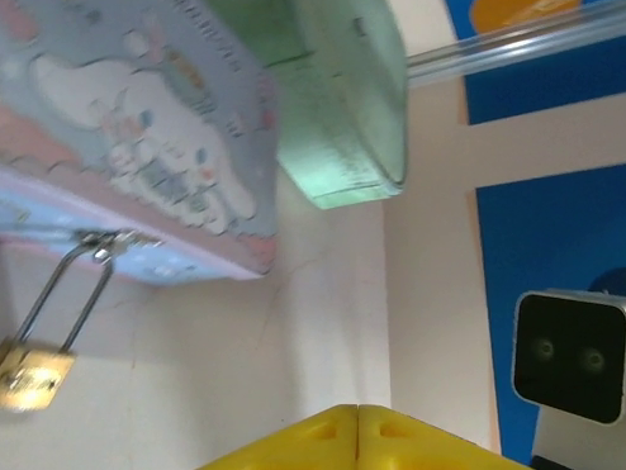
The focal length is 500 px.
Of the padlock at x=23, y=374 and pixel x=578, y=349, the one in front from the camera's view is pixel x=578, y=349.
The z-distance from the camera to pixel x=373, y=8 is 51 centimetres.
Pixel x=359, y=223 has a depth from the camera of 64 centimetres.
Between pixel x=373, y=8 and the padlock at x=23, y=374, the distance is 46 centimetres.
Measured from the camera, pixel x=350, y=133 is 42 centimetres away.
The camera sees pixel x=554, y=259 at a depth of 68 centimetres.
